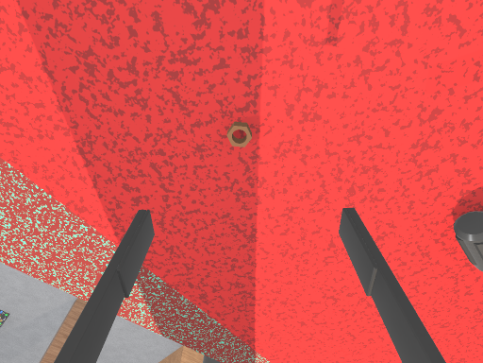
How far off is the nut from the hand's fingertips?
Distance is 6.6 centimeters.
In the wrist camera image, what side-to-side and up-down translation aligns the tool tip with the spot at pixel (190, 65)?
3.0 centimeters left and 5.3 centimeters up, roughly.
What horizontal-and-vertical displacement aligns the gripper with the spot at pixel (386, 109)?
7.9 centimeters right and 3.0 centimeters up to line up with the spot at pixel (386, 109).
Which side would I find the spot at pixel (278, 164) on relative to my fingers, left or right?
Right.
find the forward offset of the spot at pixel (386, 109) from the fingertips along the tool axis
6.6 centimeters ahead.
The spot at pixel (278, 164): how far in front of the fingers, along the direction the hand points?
7.0 centimeters more.
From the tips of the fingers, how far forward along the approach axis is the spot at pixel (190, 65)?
I'd say 6.7 centimeters.
